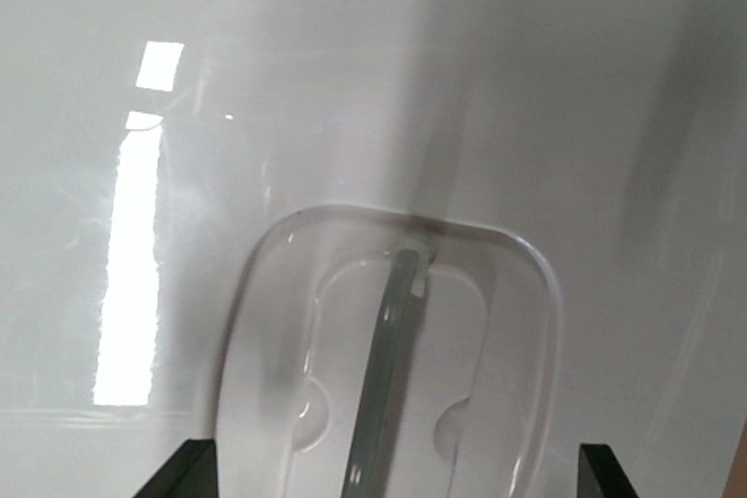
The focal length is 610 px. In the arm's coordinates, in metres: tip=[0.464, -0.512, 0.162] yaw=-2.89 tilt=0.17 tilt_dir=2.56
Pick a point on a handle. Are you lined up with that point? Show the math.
Handle: at (386, 379)
Going straight down, the gripper lands at: (394, 403)
Error right in the image ~ -0.003 m
Error up in the image ~ 0.010 m
Image right, in the arm's axes = (cos(yaw), sin(yaw)) = (cos(-2.89), sin(-2.89)) = (-0.969, -0.249)
Image up, in the arm's axes = (-sin(yaw), cos(yaw)) = (0.249, -0.969)
Move = error right * image right + error up * image up = -0.003 * (-0.969, -0.249) + 0.010 * (0.249, -0.969) = (0.005, -0.009) m
New position = tip + move = (0.464, -0.512) + (0.005, -0.009) = (0.469, -0.521) m
Length of the move = sqrt(0.005**2 + (-0.009)**2) = 0.010 m
Lined up (within 0.02 m)? 0.010 < 0.02, so yes
